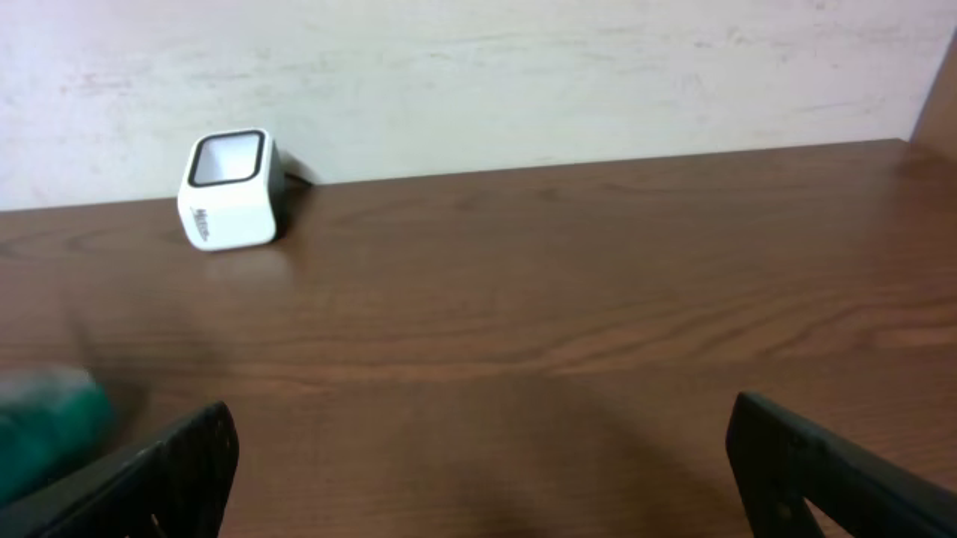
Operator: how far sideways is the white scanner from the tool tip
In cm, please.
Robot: left 23.3 centimetres
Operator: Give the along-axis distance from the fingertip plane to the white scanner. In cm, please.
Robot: around 37.1 centimetres
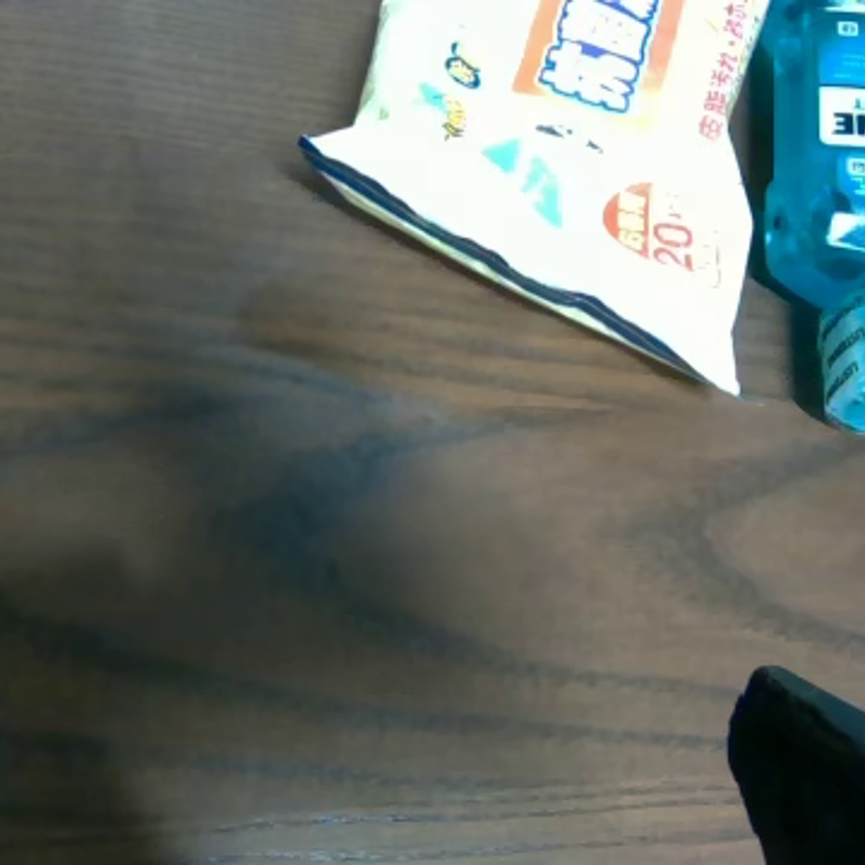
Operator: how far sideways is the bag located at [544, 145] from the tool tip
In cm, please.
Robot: right 5.1 centimetres
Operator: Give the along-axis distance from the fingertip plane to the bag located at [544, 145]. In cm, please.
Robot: around 15.2 centimetres
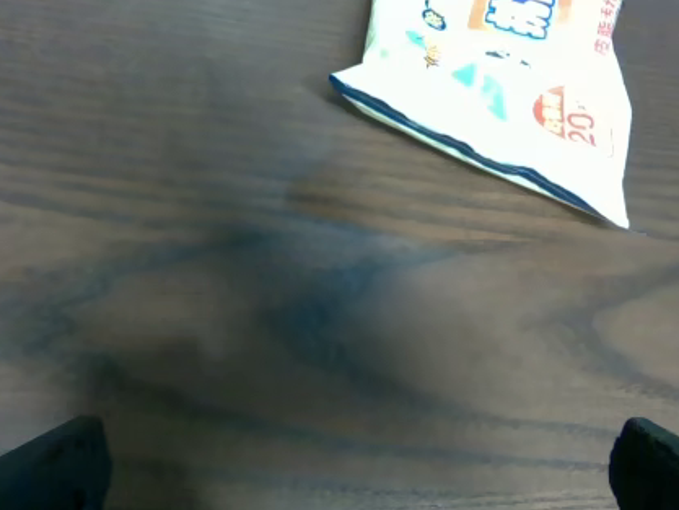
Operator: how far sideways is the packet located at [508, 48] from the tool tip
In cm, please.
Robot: right 6.3 centimetres
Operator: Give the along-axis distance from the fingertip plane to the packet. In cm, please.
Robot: around 16.0 centimetres
